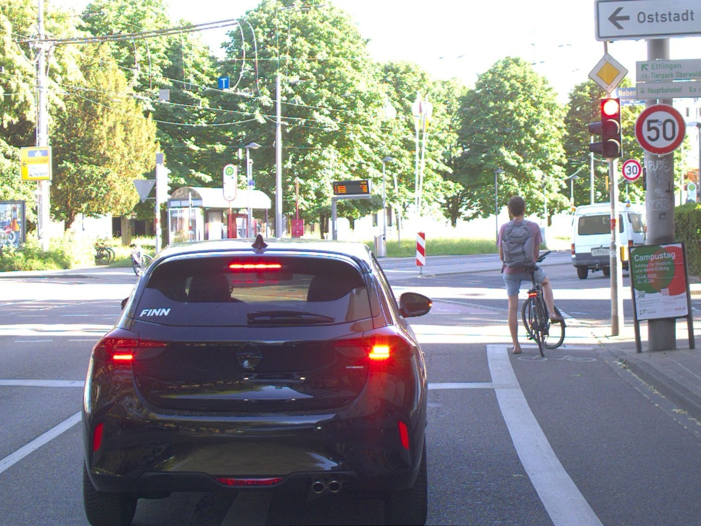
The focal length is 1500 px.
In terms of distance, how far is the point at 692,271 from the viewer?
124ft

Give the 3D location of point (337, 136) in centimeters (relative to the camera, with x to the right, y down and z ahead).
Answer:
(-70, -651, 7783)

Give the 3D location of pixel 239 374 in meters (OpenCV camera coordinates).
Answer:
(-0.52, 0.52, 7.01)

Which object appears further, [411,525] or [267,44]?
[267,44]

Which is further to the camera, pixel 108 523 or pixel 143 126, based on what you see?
pixel 143 126

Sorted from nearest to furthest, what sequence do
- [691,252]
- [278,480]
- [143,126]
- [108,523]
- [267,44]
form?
[278,480] < [108,523] < [691,252] < [143,126] < [267,44]

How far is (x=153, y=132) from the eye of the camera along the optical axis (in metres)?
63.7

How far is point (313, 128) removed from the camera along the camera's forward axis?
251 ft

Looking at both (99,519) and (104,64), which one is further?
(104,64)

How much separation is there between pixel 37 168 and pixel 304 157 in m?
22.1

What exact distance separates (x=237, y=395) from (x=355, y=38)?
2736 inches

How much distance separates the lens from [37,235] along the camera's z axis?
2210 inches

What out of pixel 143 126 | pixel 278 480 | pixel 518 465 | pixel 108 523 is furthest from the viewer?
pixel 143 126

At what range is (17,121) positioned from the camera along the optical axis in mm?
63700

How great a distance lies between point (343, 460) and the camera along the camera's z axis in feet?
22.7

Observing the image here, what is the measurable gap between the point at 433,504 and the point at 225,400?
3.72 feet

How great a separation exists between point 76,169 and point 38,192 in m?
2.51

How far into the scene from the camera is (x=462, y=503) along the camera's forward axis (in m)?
8.30

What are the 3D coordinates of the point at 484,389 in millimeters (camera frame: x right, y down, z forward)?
(1260, 1184, 14090)

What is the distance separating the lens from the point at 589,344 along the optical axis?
19824mm

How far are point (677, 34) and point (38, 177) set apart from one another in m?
41.7

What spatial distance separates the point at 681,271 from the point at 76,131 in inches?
1283

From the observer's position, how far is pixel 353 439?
6.90 metres
